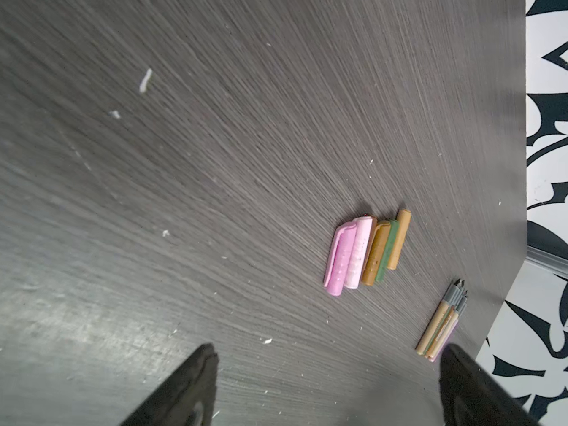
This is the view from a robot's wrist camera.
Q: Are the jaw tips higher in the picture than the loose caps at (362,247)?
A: no
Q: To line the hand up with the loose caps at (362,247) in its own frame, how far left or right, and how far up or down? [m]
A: right by 0.033m, down by 0.048m
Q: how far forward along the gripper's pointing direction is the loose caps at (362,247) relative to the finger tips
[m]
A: 0.130m
